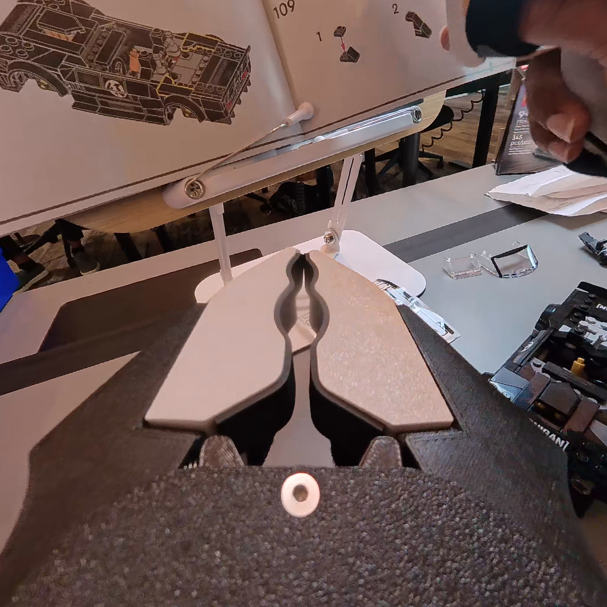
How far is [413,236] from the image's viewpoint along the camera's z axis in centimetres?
40.4

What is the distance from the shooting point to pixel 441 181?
0.528 m

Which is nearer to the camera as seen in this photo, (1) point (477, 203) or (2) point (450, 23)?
(2) point (450, 23)

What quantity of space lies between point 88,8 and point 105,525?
198mm

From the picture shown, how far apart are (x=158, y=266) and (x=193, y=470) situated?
0.437 meters

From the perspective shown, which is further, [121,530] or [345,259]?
[345,259]

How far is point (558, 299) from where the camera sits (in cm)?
28.5

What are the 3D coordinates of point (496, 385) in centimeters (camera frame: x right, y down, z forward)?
(12.2, 5.0, 20.4)

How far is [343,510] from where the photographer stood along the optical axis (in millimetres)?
50

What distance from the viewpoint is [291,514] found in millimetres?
50

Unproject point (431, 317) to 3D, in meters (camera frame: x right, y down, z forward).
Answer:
(0.115, 0.010, 0.287)

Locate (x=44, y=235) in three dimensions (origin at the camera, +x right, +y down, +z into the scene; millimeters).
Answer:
(-1754, -473, 2140)

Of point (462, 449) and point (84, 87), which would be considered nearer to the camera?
point (462, 449)

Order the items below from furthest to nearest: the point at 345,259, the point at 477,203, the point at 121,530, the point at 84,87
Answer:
the point at 477,203 → the point at 345,259 → the point at 84,87 → the point at 121,530

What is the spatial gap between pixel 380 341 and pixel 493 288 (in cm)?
28.2

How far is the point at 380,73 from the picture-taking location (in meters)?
0.193

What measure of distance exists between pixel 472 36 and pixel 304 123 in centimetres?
10.8

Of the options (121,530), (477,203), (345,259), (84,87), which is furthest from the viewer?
(477,203)

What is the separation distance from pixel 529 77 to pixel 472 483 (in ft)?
0.606

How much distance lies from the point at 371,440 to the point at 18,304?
1.712 feet

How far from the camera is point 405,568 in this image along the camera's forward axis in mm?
45

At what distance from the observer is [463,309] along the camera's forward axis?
29.4 cm

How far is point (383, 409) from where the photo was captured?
68 mm
